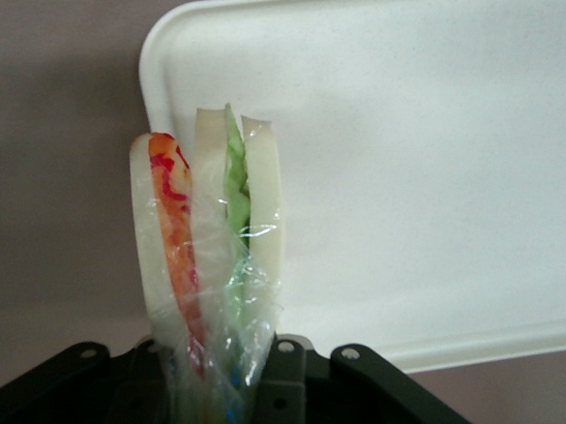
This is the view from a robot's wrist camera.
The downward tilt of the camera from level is 63°.
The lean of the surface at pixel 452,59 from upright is 90°.
